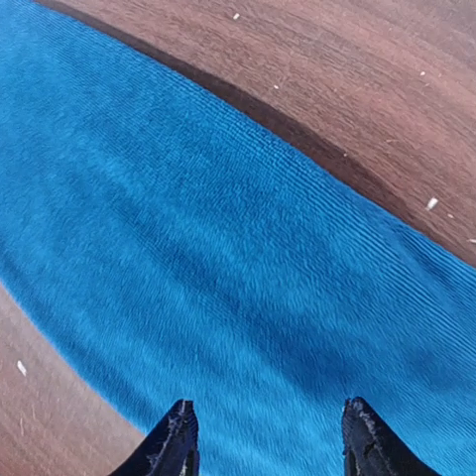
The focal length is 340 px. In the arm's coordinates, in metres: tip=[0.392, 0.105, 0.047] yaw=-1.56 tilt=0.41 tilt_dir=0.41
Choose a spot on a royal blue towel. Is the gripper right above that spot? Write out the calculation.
Royal blue towel: pixel (183, 253)
Going straight down, the gripper lands at: (283, 373)
Offset right in the image ≈ -0.038 m
Offset up in the image ≈ 0.047 m
Image right, in the arm's axes = (cos(yaw), sin(yaw)) = (cos(-1.56), sin(-1.56)) = (0.011, -1.000)
Image up, in the arm's axes = (-sin(yaw), cos(yaw)) = (1.000, 0.011)
Move = offset right × image right + offset up × image up = -0.038 × (0.011, -1.000) + 0.047 × (1.000, 0.011) = (0.047, 0.039) m
Target = tip + move = (0.392, 0.105) + (0.047, 0.039) = (0.439, 0.144) m
Distance to move = √(0.047² + 0.039²) = 0.061 m
Lined up (within 0.02 m)? 0.061 ≥ 0.02, so no
